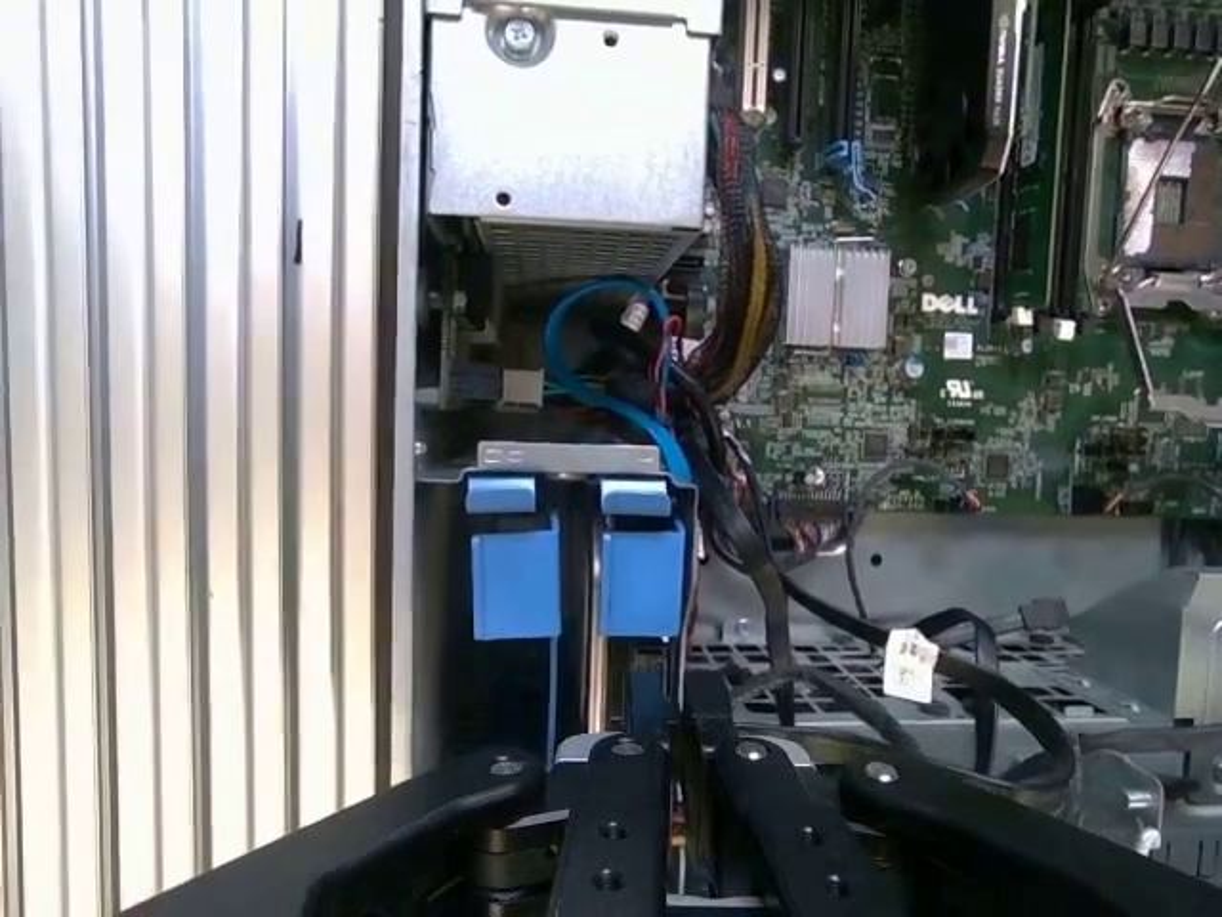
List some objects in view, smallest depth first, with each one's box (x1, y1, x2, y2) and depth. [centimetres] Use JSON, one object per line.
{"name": "silver metal power supply", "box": [426, 0, 722, 285], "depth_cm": 16.8}
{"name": "blue plastic drive latch", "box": [466, 476, 561, 640], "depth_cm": 18.3}
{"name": "blue plastic drive latch", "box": [600, 480, 689, 638], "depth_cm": 18.6}
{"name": "black cable", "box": [689, 449, 916, 749], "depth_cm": 22.0}
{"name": "black cable", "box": [783, 577, 1077, 791], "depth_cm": 23.0}
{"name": "black cable", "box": [1002, 724, 1222, 781], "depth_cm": 23.1}
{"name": "blue cable", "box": [544, 279, 693, 483], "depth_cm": 24.5}
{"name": "black cable", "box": [691, 111, 752, 392], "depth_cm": 25.4}
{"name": "black cable", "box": [915, 608, 999, 776], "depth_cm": 25.8}
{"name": "blue cable", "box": [821, 139, 876, 203], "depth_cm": 30.3}
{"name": "silver heatsink", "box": [785, 241, 892, 350], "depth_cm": 31.7}
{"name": "corrugated metal panel", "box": [0, 0, 382, 917], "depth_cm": 31.8}
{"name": "black cable", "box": [844, 458, 974, 621], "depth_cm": 33.0}
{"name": "green motherboard", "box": [731, 0, 1222, 514], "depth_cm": 33.3}
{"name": "black cable", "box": [1121, 474, 1222, 501], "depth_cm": 34.5}

